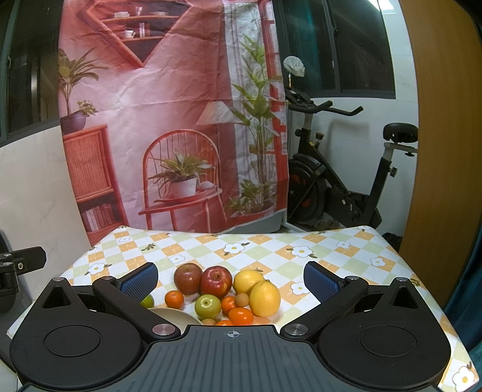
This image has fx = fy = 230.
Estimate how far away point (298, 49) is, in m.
1.55
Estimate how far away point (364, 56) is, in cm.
105.6
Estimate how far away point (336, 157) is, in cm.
145.8
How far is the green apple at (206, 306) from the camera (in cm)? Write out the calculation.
Real span ≈ 4.5 cm
Endpoints: (194, 306), (221, 307)
Span in the image = √((221 - 194)² + (307 - 306)²) = 27 px
Distance = focal length × real span / span in the image = 230 × 4.5 / 27 = 38.3 cm
